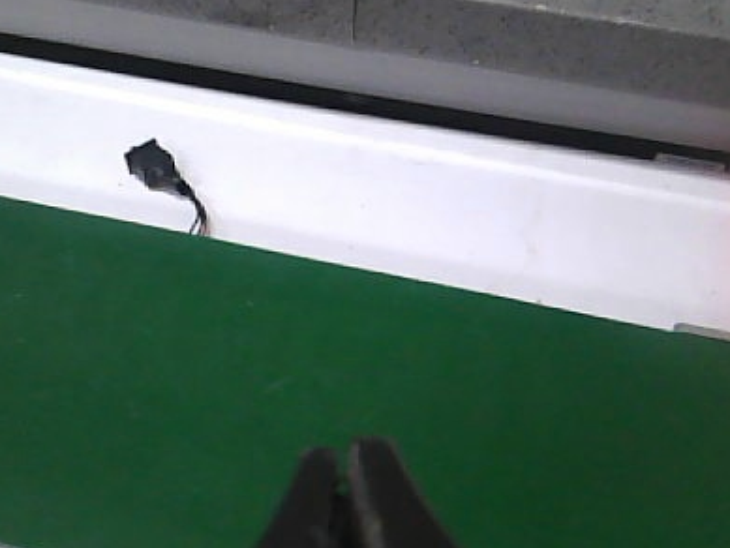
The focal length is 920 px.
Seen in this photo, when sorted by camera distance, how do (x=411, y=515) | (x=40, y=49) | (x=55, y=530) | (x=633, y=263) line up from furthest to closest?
(x=40, y=49) > (x=633, y=263) > (x=55, y=530) > (x=411, y=515)

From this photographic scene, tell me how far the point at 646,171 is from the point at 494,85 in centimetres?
9.8

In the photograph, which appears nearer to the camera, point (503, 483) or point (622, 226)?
point (503, 483)

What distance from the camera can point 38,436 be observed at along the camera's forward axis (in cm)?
32.9

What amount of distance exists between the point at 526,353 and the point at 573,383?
0.068 feet

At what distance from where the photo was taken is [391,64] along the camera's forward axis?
20.66 inches

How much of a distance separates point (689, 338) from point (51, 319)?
0.818ft

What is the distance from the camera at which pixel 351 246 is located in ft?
1.588

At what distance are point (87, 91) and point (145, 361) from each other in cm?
26.8

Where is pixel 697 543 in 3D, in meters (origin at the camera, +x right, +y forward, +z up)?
(0.110, 0.314, -0.089)

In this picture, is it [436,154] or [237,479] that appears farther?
[436,154]

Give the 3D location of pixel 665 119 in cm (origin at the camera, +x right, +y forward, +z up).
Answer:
(16.5, 51.6, 8.5)

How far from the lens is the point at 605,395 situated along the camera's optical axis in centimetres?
34.8

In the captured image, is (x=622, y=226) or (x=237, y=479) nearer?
(x=237, y=479)

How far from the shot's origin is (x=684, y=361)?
359 millimetres

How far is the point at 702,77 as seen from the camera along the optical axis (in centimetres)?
47.2

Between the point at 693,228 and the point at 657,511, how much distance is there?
0.726 feet

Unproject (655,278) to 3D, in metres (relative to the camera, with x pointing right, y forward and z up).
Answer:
(0.148, 0.476, -0.002)

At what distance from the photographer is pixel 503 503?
12.61 inches

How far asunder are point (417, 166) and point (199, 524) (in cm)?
27.2

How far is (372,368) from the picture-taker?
35.2cm

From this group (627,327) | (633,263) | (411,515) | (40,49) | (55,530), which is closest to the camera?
(411,515)

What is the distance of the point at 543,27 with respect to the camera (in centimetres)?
47.0
